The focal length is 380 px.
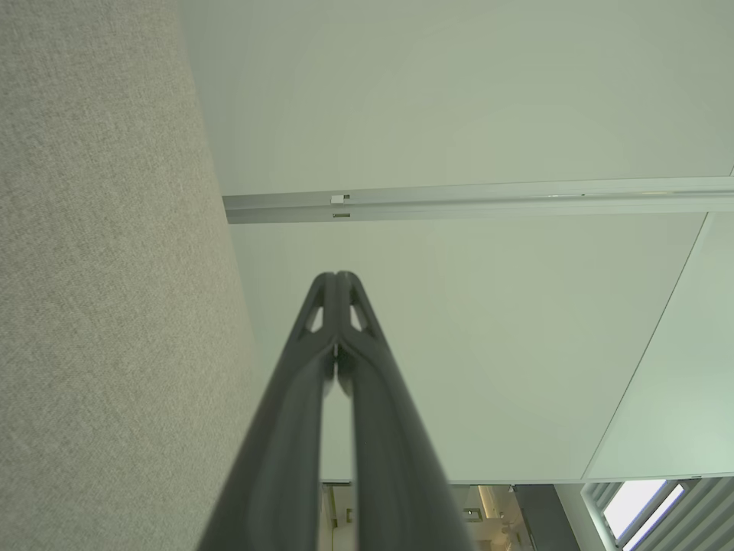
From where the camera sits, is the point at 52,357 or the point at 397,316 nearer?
the point at 52,357

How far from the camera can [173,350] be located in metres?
0.268

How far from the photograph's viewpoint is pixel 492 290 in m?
0.830

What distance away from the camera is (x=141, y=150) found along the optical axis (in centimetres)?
22.7

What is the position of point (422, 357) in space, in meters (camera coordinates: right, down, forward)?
(0.138, 0.201, 0.946)

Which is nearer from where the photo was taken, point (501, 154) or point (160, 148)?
point (160, 148)

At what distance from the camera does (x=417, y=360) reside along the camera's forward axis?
952 millimetres

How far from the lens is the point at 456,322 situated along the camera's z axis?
0.880 meters

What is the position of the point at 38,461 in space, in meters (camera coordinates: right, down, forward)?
(-0.148, 0.085, 0.151)

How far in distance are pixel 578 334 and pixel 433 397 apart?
37.9 cm

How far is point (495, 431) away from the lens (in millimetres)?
1084

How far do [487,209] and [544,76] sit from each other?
23.0 cm

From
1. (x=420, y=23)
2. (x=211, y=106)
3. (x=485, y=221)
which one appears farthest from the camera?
(x=485, y=221)

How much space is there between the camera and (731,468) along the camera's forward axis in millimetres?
1143

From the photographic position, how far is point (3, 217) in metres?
0.132

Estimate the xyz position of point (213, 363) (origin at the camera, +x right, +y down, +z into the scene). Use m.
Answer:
(-0.145, 0.084, 0.345)

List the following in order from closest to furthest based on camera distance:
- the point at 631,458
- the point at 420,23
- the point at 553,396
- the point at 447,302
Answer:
the point at 420,23 → the point at 447,302 → the point at 553,396 → the point at 631,458

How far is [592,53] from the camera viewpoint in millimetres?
578

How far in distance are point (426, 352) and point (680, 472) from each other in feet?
2.918

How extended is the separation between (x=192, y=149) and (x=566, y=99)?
592 mm

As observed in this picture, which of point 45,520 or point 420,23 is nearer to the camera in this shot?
point 45,520

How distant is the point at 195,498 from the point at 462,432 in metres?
0.926

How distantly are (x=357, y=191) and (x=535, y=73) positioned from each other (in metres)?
0.344
